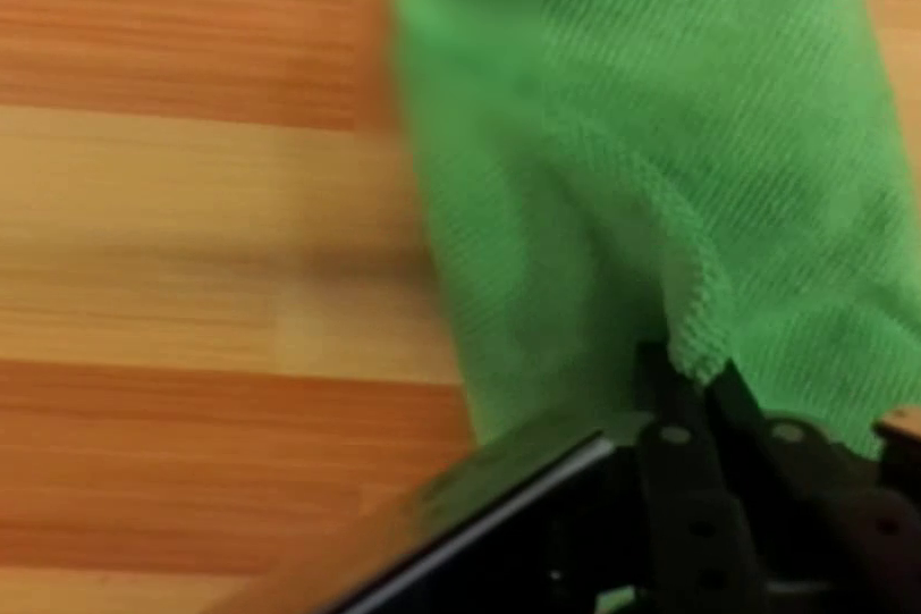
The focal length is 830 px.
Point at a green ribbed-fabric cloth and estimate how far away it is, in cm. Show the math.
Pixel: (666, 176)
Opposite edges: (429, 237), (896, 126)
Apparent size = sqrt((896 - 429)^2 + (237 - 126)^2) = 480 px
True size: about 10.2 cm
Distance from the camera = focal length * true size / apparent size = 830 * 10.2 / 480 = 17.6 cm
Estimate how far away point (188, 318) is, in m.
0.20
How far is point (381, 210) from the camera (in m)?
0.20
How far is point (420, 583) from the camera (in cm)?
9.2
